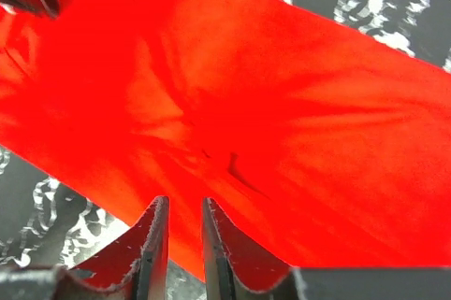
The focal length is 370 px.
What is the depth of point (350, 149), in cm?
27.5
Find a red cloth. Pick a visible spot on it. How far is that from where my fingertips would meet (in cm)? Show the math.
Where the fingertips would meet: pixel (183, 206), depth ≈ 14.9 cm
Red cloth: pixel (177, 82), depth ≈ 30.3 cm
Ahead = object depth - fingertip depth = 30.3 - 14.9 = 15.4 cm
Right of the fingertips ≈ -0.7 cm
Down from the fingertips ≈ -8.3 cm
Straight-line distance = sqrt(ahead^2 + right^2 + down^2) = sqrt(15.4^2 + (-0.7)^2 + (-8.3)^2) = 17.5 cm
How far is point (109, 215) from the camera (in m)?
0.310
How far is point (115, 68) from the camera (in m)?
0.310
